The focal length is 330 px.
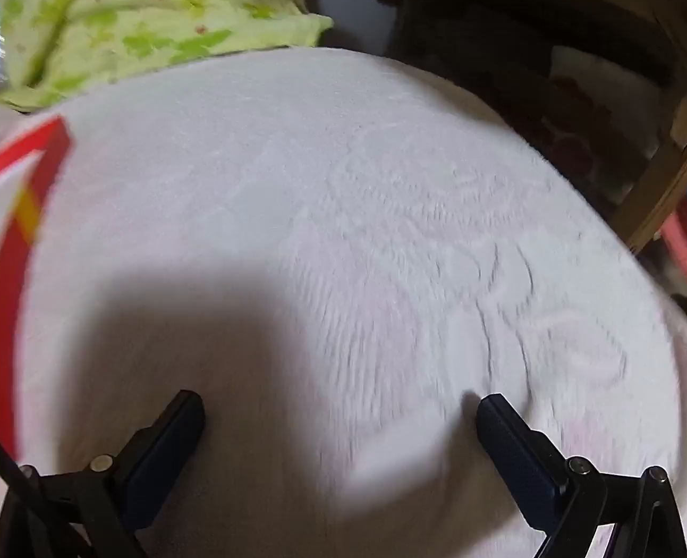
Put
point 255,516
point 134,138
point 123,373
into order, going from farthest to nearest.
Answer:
point 134,138 → point 123,373 → point 255,516

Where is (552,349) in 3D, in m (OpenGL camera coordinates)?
(0.090, -0.029, -0.117)

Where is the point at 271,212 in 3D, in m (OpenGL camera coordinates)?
(-0.034, 0.031, -0.149)

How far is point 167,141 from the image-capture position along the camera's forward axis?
18.9cm

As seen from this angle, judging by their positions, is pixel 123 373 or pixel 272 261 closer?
pixel 123 373

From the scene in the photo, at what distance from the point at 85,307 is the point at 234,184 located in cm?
9.7

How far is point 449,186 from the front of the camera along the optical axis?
0.180 m

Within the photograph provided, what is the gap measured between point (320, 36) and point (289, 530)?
562mm

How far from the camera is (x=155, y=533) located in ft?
0.204

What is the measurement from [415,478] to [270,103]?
26.4cm

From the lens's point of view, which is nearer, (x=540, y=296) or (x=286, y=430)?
(x=286, y=430)

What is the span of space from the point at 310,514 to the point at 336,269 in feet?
0.298

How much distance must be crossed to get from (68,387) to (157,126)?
0.671 feet

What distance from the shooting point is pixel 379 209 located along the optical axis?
15.8cm

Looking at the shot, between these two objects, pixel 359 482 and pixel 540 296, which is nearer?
pixel 359 482

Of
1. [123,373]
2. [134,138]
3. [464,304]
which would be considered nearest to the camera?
[123,373]

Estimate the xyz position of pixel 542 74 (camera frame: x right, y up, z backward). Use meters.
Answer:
(0.355, 0.373, -0.421)

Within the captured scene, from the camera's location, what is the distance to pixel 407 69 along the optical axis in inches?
13.74

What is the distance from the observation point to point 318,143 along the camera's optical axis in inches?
7.65

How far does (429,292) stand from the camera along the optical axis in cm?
13.0

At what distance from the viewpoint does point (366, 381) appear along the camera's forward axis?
0.340 ft

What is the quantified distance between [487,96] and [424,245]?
624mm

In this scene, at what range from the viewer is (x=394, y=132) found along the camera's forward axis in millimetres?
215
